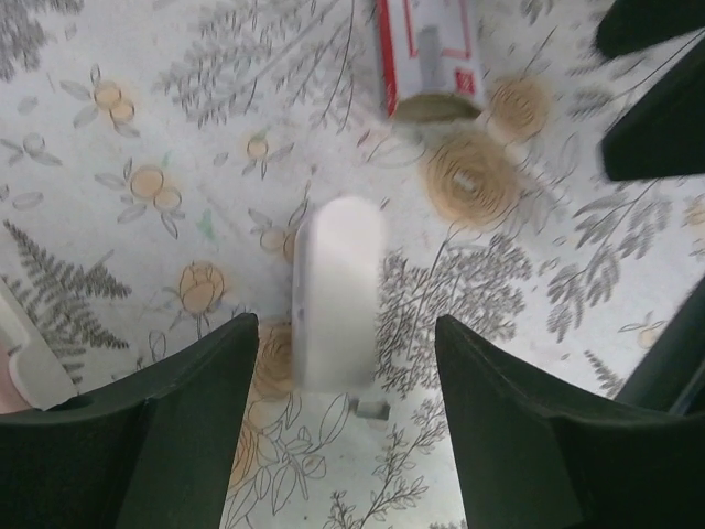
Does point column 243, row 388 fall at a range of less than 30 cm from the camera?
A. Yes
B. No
A
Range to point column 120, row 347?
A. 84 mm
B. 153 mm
B
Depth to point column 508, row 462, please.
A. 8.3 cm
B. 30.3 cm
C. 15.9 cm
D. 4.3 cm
A
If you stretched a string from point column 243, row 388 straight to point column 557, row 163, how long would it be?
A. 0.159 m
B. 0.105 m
A
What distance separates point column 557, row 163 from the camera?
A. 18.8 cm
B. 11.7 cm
A
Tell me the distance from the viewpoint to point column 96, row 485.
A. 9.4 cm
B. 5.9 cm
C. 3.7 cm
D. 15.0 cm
B
